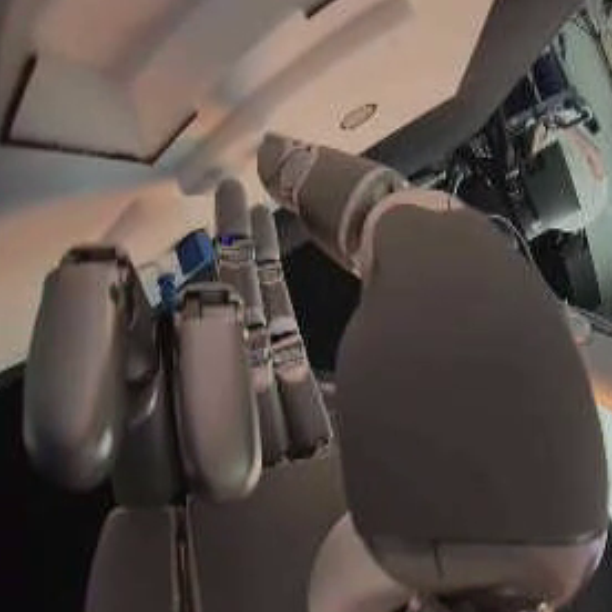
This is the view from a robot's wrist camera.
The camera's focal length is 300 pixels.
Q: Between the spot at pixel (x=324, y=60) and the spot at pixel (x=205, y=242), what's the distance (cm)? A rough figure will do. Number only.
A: 12
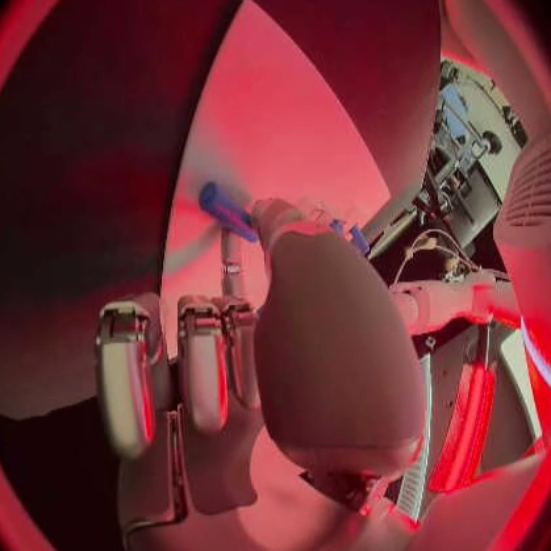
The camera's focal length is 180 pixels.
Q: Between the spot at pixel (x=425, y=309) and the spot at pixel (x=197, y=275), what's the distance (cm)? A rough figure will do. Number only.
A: 53
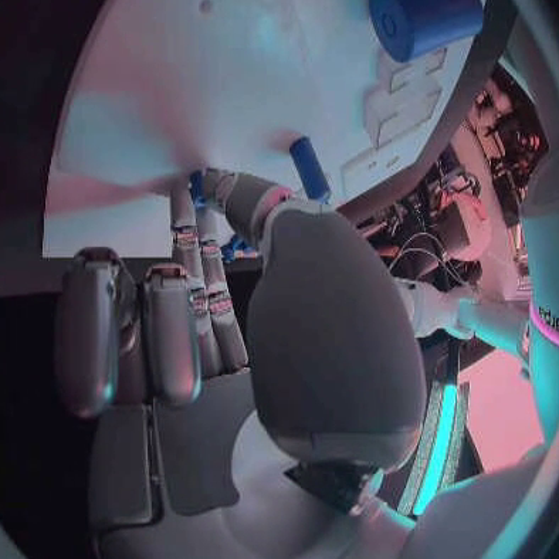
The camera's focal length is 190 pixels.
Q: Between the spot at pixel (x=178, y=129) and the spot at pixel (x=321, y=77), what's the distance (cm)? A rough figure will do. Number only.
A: 8
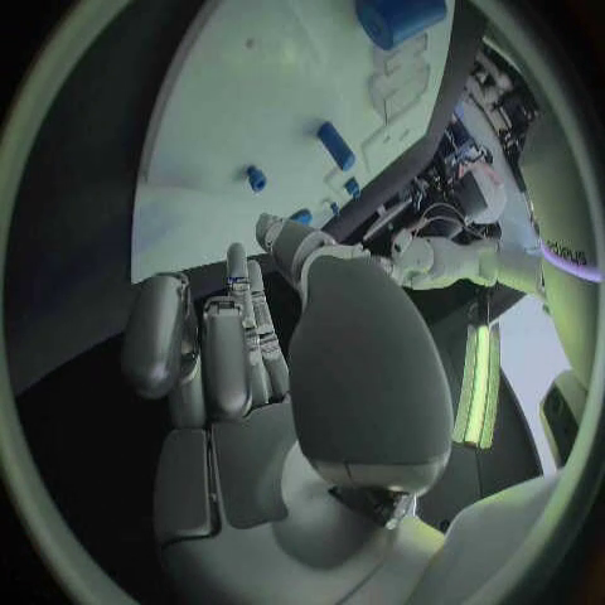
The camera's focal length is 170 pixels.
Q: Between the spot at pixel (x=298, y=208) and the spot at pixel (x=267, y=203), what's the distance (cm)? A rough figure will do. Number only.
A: 7
